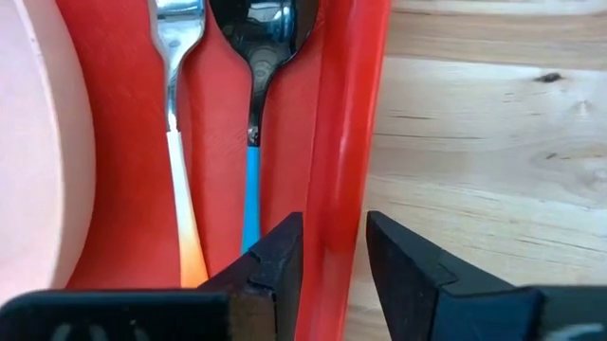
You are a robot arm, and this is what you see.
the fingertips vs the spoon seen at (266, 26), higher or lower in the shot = lower
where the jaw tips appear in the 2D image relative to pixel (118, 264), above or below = above
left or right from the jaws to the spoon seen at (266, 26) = left
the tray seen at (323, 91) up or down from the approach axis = up
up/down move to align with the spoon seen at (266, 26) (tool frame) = up 65 millimeters
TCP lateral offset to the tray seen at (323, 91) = left 5 millimeters
